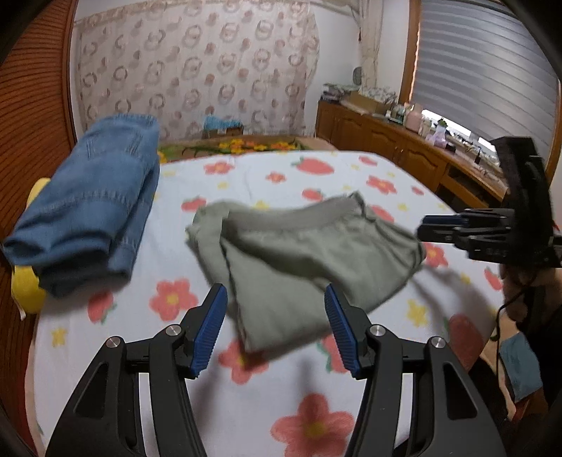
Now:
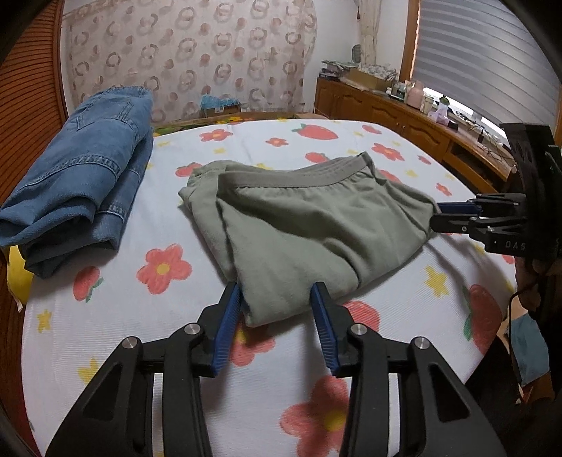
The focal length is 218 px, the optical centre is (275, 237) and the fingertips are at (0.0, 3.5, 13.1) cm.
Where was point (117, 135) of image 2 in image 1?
[128, 170]
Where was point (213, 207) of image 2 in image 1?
[217, 246]
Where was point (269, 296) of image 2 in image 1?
[265, 327]
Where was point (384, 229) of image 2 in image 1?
[369, 269]
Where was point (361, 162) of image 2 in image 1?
[352, 203]
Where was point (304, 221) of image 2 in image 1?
[297, 263]
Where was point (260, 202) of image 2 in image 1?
[259, 247]
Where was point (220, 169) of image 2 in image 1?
[223, 211]
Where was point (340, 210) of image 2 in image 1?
[330, 252]
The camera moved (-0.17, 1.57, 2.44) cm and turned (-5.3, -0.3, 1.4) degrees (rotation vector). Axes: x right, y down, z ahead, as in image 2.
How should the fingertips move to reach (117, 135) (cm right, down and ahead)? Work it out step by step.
In image 1: (128, 170)
Lens distortion: too large to triangulate
Estimated depth ≈ 15.4 cm
Right of the camera ≈ -15.6 cm
Down from the camera ≈ -10.0 cm
From the fingertips = (right, down, depth) − fingertips = (-15.6, -10.0, 15.4) − (0.0, 3.5, 13.1) = (-15.6, -13.5, 2.3) cm
Would closing now pinch that exact spot? no
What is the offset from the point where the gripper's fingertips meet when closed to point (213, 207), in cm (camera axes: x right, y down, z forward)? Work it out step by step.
In image 1: (217, 246)
Lens distortion: too large to triangulate
Estimated depth ≈ 16.8 cm
Right of the camera ≈ -5.0 cm
Down from the camera ≈ -2.4 cm
From the fingertips = (right, down, depth) − fingertips = (-5.0, -2.4, 16.8) − (0.0, 3.5, 13.1) = (-5.0, -5.9, 3.7) cm
Would closing now pinch that exact spot? no
